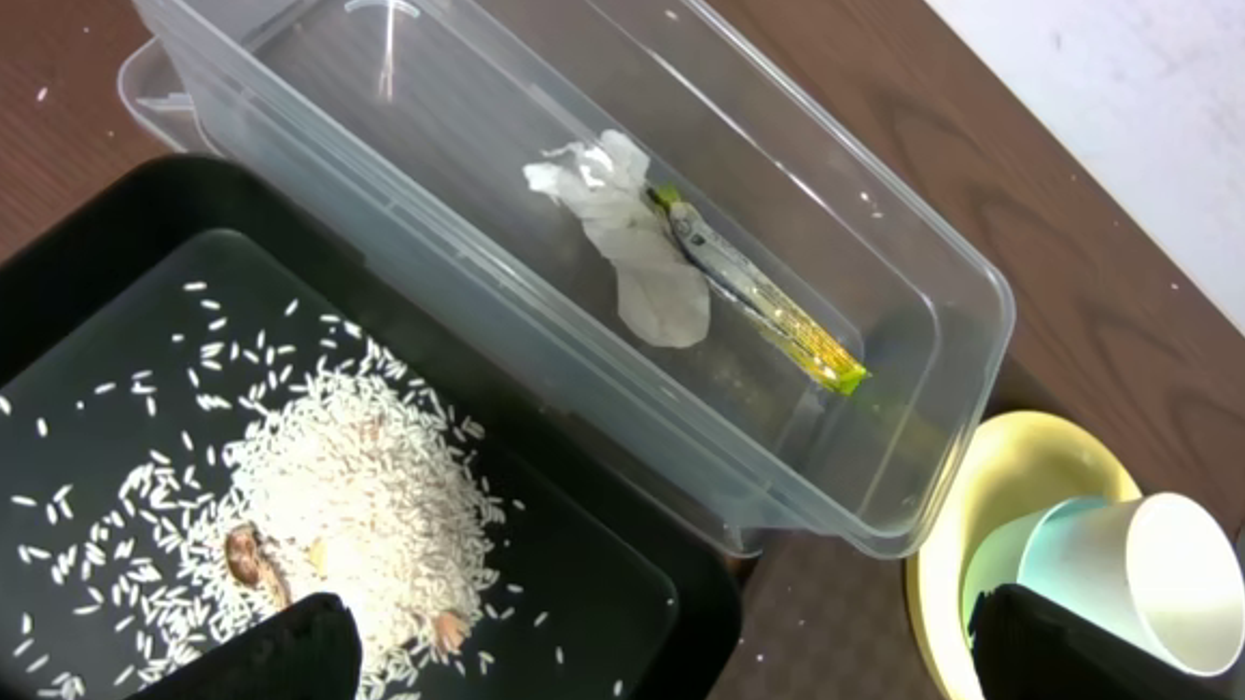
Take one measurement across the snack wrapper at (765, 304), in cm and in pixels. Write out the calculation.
Real size ≈ 12.9 cm
Edge pixels: (652, 199), (855, 388)
Size in the image = √((855 - 652)² + (388 - 199)²) = 277 px
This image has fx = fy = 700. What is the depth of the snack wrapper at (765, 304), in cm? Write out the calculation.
Distance = focal length × real size / size in the image = 700 × 12.9 / 277 = 32.6 cm
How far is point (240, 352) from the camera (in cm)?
26.1
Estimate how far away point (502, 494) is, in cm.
28.8
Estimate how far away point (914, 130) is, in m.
0.434
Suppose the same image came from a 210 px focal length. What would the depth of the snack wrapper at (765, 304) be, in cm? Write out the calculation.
Distance = focal length × real size / size in the image = 210 × 12.9 / 277 = 9.8 cm
